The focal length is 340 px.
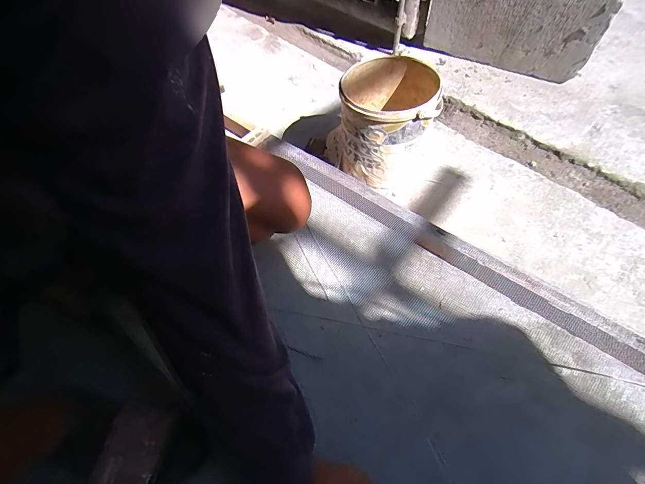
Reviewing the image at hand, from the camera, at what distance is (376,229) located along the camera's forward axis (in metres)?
0.677

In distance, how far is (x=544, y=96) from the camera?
845mm

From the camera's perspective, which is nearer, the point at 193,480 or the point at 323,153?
the point at 193,480

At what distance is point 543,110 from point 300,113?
0.600m

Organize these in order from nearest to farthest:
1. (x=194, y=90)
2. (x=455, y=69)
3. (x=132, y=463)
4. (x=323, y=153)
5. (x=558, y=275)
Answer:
(x=194, y=90) < (x=132, y=463) < (x=558, y=275) < (x=323, y=153) < (x=455, y=69)

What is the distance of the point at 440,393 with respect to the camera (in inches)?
19.49

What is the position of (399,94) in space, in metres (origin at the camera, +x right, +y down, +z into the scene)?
(0.161, -0.306, 0.700)

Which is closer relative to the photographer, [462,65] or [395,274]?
[395,274]

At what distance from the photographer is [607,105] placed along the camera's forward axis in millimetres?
818

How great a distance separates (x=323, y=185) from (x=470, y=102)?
18.42 inches

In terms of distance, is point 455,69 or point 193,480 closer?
point 193,480

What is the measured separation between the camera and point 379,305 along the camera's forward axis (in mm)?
580

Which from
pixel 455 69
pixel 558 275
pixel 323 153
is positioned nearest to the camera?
pixel 558 275

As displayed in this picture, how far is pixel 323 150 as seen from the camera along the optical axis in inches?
30.50

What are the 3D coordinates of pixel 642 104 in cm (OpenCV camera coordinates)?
(75.7, -32.5, 79.6)

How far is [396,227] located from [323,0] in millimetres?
877

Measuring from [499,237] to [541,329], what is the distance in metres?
0.184

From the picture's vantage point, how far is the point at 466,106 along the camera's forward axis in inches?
33.65

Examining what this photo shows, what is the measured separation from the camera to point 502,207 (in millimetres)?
679

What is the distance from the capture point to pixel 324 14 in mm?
1107

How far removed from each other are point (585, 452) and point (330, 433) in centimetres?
33.8

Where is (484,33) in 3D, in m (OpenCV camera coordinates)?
(0.414, -0.534, 0.861)

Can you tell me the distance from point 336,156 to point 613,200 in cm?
57.4
